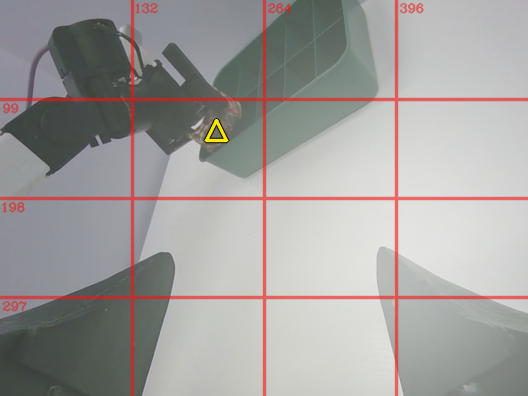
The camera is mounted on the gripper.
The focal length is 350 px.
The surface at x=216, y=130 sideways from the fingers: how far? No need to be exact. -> 10 centimeters left.
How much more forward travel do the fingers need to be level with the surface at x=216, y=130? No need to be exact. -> 36 centimeters.
